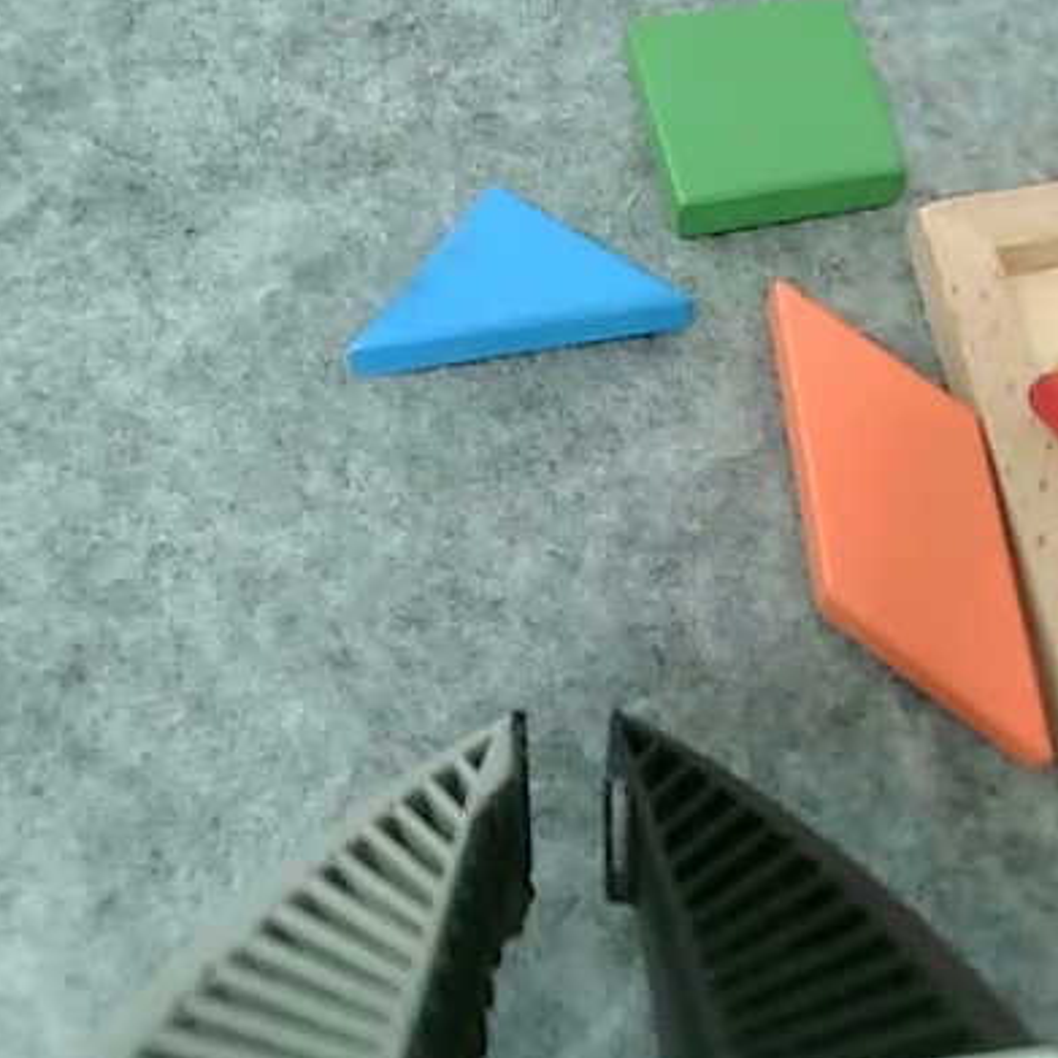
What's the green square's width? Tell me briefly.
To grasp the green square, the gripper must open about 0.035 m.

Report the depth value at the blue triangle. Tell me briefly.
The z-distance from the camera to the blue triangle is 0.164 m.

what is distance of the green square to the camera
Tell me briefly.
The range from the camera to the green square is 0.175 m.

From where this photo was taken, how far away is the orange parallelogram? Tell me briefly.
The z-distance from the camera to the orange parallelogram is 0.155 m.

